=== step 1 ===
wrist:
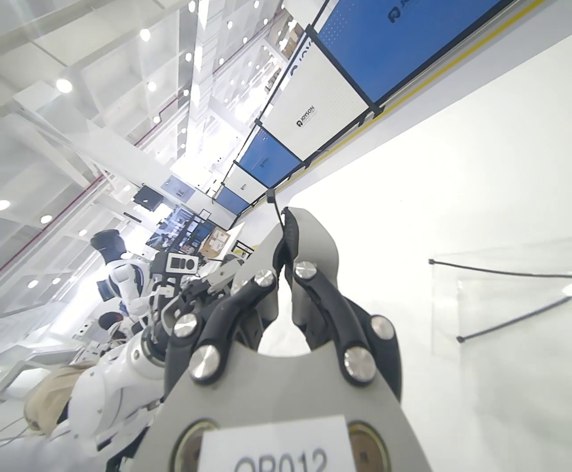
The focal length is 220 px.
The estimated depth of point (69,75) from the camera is 12.6 feet.
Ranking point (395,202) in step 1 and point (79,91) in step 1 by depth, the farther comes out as point (79,91) in step 1.
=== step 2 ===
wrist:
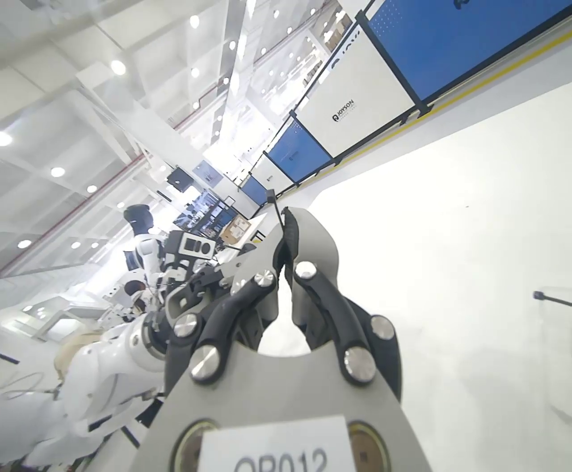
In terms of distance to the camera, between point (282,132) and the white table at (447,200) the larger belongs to point (282,132).
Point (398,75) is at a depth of 6.6 feet.
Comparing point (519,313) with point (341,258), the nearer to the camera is point (519,313).
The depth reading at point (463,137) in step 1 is 1.0 feet.
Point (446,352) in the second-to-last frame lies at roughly 0.6 feet from the camera.
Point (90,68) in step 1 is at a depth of 13.6 feet.
